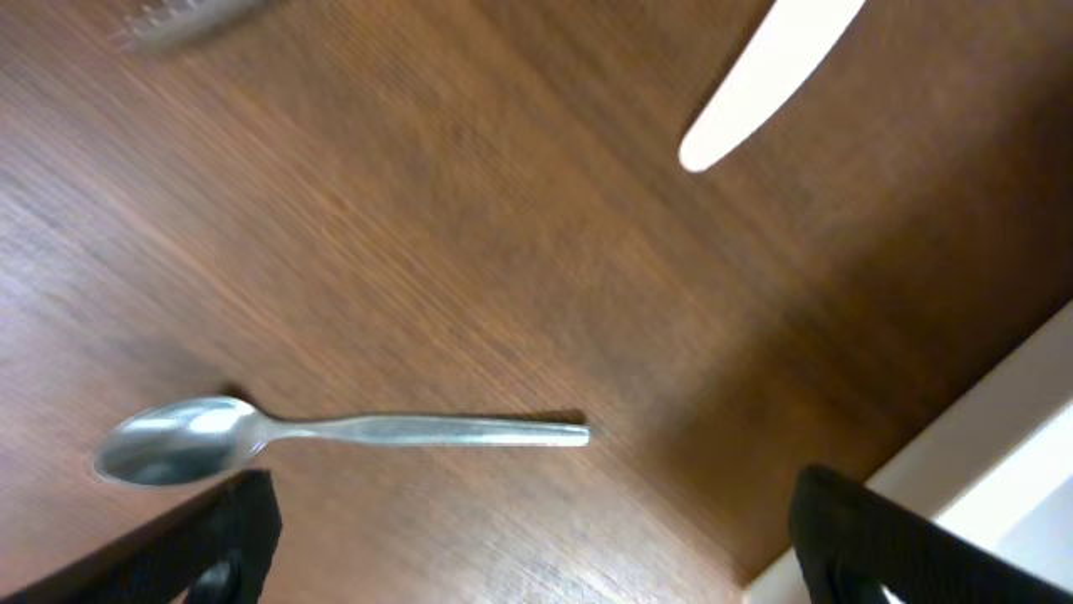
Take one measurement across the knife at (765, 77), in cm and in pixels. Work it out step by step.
True size: about 1.9 cm
Edge pixels: (739, 58), (790, 96)
Size in the image = sqrt((790 - 739)^2 + (96 - 58)^2) = 64 px
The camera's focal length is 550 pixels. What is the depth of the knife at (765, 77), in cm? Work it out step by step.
Distance from the camera = focal length * true size / size in the image = 550 * 1.9 / 64 = 16.3 cm
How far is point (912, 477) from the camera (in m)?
0.157
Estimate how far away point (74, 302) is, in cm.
15.6
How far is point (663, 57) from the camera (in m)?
0.154
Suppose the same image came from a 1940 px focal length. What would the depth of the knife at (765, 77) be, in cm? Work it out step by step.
Distance from the camera = focal length * true size / size in the image = 1940 * 1.9 / 64 = 57.6 cm
